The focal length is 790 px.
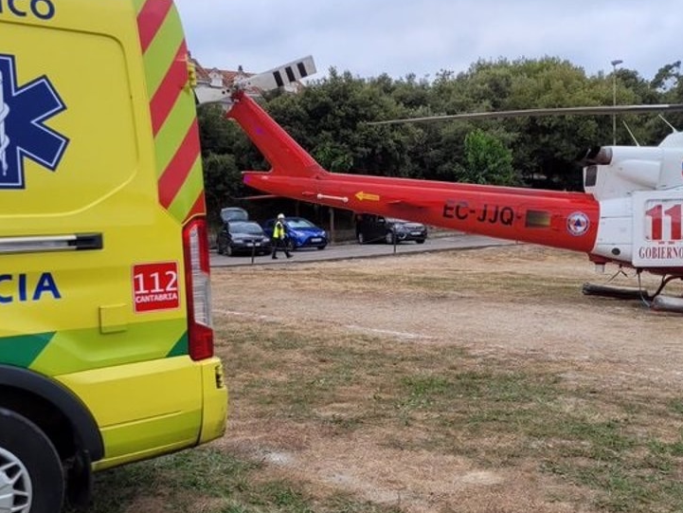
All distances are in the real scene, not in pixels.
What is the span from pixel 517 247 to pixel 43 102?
91.0 feet

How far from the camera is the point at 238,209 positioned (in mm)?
34491

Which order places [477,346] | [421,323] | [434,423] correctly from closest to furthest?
[434,423] → [477,346] → [421,323]

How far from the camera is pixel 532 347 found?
8.67 metres

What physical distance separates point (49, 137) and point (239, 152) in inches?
1334

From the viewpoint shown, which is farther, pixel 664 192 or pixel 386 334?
pixel 664 192

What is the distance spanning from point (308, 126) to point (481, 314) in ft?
85.8

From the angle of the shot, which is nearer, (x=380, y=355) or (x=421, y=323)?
(x=380, y=355)

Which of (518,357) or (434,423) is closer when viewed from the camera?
(434,423)

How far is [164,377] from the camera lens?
3.49 metres

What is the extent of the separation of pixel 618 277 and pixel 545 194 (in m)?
7.45

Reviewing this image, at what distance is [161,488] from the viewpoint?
4261 mm

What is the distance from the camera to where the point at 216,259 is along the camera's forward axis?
2820 centimetres

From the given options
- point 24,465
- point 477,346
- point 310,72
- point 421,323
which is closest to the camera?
point 24,465

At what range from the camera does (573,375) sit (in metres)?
7.14

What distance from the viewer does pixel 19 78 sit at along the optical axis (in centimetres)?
322

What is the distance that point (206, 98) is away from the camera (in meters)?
8.00

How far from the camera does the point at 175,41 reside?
3.67m

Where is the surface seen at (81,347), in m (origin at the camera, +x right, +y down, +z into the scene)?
(-1.07, 0.38, 3.32)

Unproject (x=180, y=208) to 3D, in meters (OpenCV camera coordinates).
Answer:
(-0.72, -0.22, 3.58)

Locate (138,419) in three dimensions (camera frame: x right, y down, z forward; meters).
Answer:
(-0.87, 0.70, 3.42)

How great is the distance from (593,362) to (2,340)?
6076mm

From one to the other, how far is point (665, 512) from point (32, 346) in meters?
3.09
